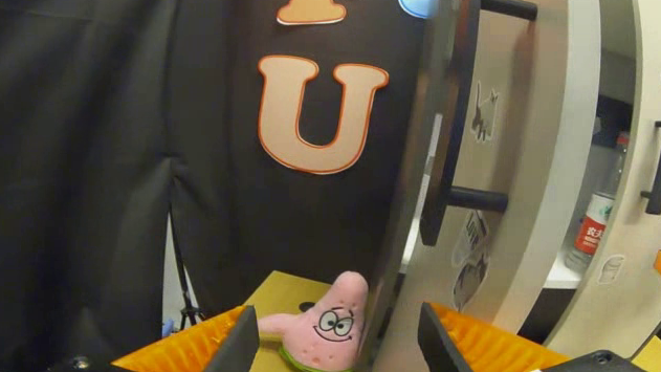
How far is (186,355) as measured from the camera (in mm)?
98

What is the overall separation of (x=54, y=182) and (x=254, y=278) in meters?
0.63

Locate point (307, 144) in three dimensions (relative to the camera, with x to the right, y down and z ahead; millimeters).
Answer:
(-57, -115, 808)

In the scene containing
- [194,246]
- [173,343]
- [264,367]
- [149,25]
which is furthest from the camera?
[194,246]

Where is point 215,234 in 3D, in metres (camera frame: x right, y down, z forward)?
(-0.324, 0.160, 0.901)

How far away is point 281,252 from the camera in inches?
35.64

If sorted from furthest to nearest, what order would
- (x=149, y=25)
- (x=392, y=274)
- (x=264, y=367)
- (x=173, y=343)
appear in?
(x=149, y=25)
(x=264, y=367)
(x=392, y=274)
(x=173, y=343)

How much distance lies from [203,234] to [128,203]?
25.2 cm

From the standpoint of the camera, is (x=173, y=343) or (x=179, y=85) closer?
(x=173, y=343)

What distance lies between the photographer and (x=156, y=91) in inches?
28.13

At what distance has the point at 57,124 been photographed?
48.0cm

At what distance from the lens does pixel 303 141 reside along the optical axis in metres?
0.81

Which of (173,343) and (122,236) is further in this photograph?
(122,236)

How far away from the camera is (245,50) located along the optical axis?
2.572 feet

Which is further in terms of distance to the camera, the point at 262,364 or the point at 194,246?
the point at 194,246

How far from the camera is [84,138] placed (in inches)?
21.85

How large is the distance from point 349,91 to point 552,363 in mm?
749

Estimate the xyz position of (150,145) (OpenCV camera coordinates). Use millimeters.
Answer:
(-441, -102, 728)

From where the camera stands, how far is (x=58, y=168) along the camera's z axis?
50.0 cm

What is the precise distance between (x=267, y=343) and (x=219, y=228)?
433mm

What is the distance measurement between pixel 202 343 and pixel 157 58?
0.81 metres

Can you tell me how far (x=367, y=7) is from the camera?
0.70 meters

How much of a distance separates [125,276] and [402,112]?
81.3 centimetres
